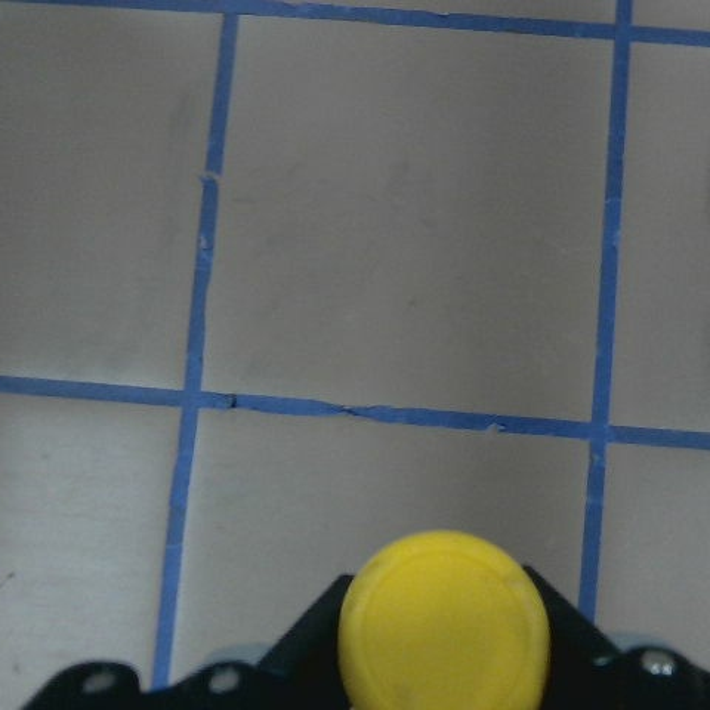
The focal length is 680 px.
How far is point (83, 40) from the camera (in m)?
0.417
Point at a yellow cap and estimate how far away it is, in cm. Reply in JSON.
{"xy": [443, 620], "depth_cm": 12.0}
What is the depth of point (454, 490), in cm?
39.6
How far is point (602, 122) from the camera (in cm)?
40.9
